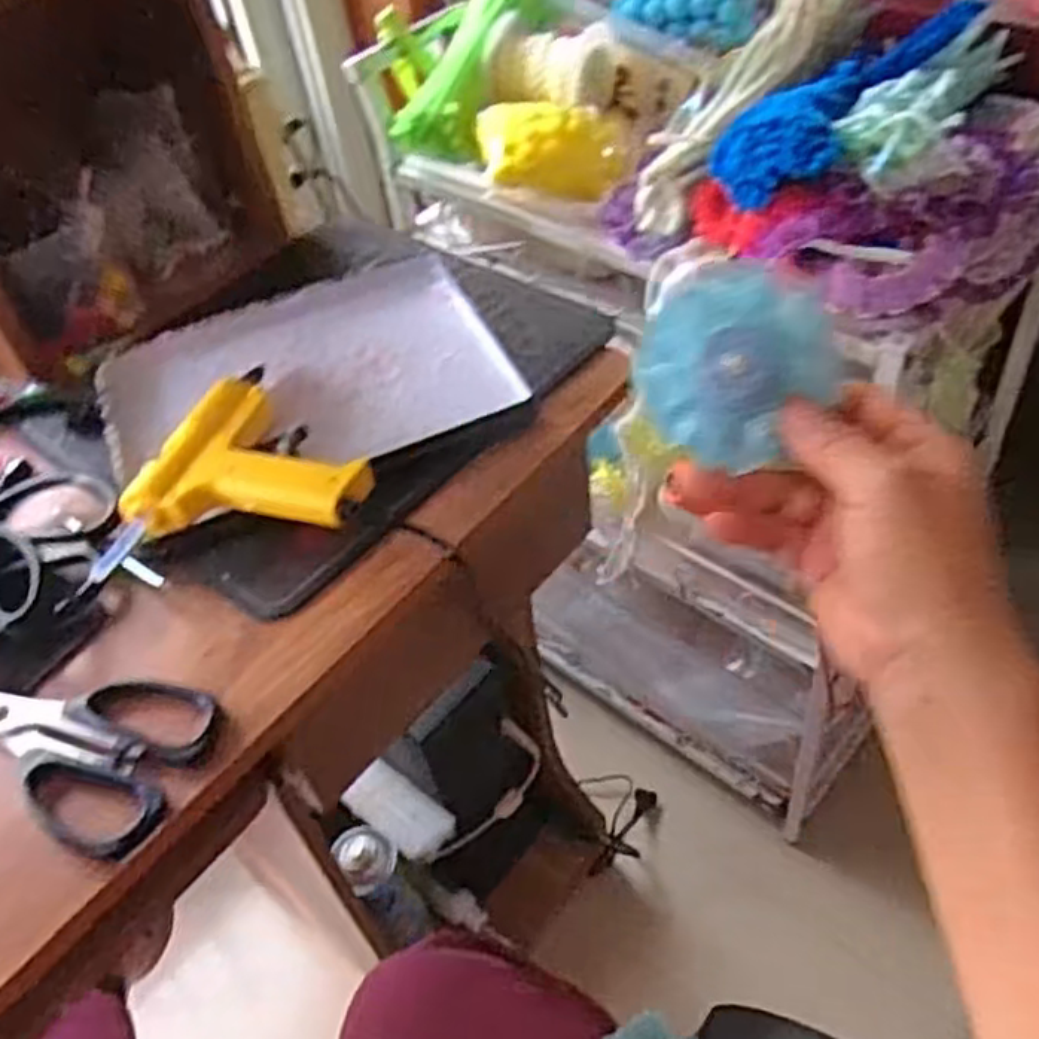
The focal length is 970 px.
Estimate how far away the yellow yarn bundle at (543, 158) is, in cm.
74.2
